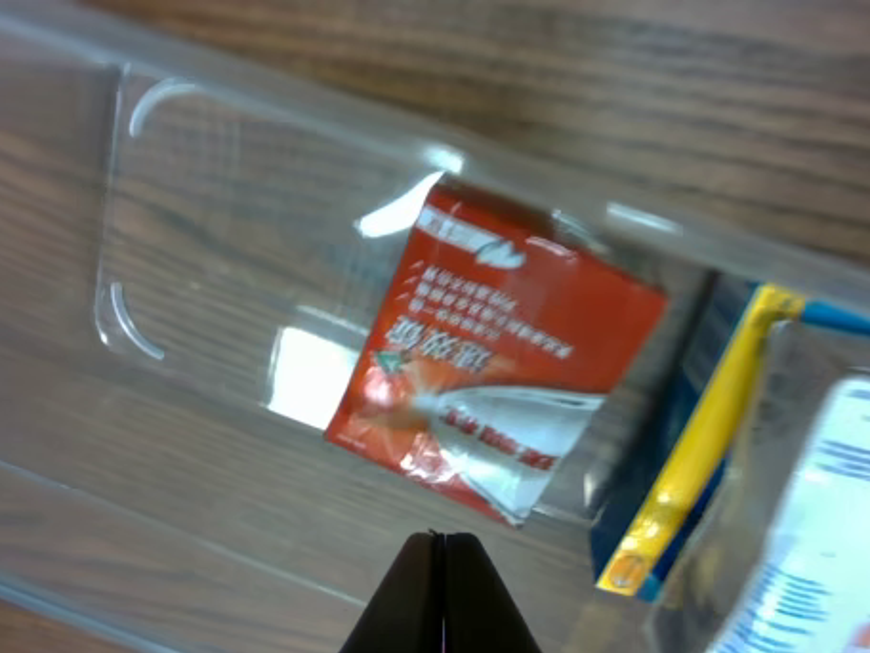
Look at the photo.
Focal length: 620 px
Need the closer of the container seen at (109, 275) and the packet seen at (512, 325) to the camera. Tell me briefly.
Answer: I'd say the packet.
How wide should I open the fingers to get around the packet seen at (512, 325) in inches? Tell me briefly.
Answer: Close to 2.7 in.
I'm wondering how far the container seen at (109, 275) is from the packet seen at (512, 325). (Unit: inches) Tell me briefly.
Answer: It's about 6.0 in.
